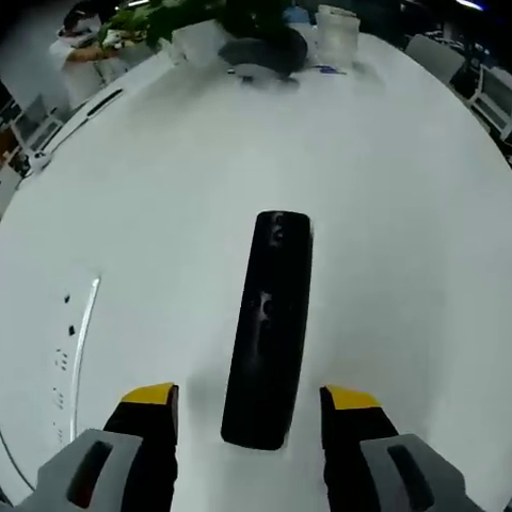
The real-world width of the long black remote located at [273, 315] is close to 4.2 cm.
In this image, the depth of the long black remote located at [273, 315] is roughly 13.8 cm.
